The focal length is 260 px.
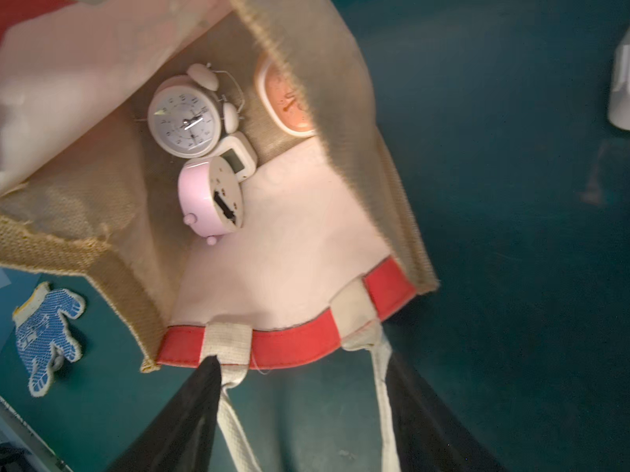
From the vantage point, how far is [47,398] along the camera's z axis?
0.347 metres

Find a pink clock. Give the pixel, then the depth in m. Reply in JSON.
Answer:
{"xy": [209, 200], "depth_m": 0.248}

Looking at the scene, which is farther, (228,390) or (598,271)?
(228,390)

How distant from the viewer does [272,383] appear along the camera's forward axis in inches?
9.80

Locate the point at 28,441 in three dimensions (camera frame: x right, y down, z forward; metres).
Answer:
(-0.396, 0.264, 0.338)

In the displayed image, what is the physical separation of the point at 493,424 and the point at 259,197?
0.264 m

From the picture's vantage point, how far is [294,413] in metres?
0.233

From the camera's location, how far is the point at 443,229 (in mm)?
247

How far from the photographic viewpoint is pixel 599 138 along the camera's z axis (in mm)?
231

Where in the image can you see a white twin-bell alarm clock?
(185,117)

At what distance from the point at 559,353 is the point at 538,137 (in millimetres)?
168

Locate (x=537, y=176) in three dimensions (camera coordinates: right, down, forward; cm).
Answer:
(18.5, -4.7, 23.7)

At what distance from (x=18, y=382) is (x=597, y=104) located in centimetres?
78.4

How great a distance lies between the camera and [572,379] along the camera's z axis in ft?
0.604

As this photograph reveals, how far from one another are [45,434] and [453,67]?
670 millimetres

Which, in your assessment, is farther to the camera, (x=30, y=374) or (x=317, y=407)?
(x=30, y=374)

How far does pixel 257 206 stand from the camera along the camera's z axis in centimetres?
29.4

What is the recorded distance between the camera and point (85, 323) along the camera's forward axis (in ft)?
1.225

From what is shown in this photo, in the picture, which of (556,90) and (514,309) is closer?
(514,309)
